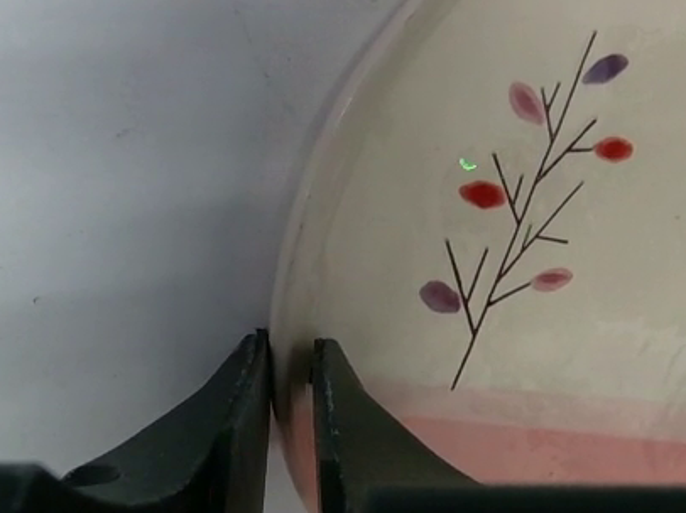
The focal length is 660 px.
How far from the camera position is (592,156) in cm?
17.0

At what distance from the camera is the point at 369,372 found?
0.16 meters

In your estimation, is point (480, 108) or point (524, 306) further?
point (524, 306)

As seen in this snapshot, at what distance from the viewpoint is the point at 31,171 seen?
0.386 ft

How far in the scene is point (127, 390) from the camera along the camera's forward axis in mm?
140

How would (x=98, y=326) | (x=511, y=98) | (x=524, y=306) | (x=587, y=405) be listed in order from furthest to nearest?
(x=587, y=405) → (x=524, y=306) → (x=511, y=98) → (x=98, y=326)

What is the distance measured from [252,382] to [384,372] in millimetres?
58

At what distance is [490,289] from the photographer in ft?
0.56

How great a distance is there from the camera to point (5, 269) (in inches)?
4.77

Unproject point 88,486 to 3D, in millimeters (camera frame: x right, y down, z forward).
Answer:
(-26, 24, 67)

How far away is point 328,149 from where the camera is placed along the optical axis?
0.463 ft

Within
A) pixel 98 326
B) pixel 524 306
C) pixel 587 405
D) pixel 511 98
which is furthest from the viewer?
pixel 587 405

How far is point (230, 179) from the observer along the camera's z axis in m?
0.14

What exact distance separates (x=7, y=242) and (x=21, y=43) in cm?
3.6

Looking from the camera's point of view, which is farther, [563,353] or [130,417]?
[563,353]

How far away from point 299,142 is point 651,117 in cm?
9.7

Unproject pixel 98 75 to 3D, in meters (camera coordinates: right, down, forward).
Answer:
(-0.044, -0.033, 0.118)

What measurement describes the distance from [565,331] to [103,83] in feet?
0.45

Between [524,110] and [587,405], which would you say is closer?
[524,110]

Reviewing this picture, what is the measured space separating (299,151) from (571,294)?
0.09 meters

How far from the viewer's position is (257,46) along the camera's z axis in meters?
0.13

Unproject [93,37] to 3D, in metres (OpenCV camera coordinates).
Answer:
(-0.044, -0.039, 0.115)

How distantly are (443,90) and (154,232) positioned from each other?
0.07m
